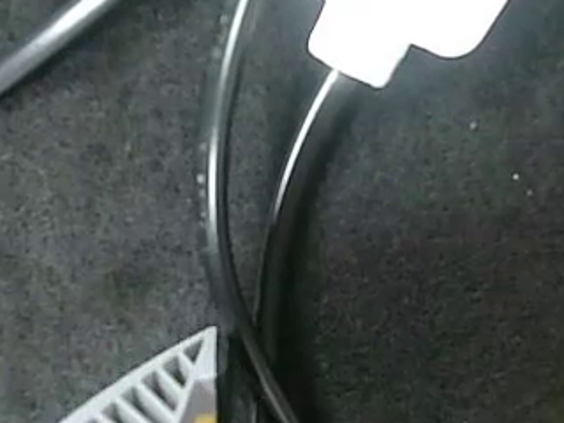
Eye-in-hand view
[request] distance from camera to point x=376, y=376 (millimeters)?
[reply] Around 124 mm.
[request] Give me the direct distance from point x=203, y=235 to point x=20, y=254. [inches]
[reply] Somewhere around 1.4 in.
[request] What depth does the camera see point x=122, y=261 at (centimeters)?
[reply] Maybe 12.8 cm.
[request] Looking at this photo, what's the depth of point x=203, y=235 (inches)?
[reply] That's 4.5 in.
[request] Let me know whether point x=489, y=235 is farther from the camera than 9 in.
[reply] Nope
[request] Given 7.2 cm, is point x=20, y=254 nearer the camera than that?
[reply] Nope
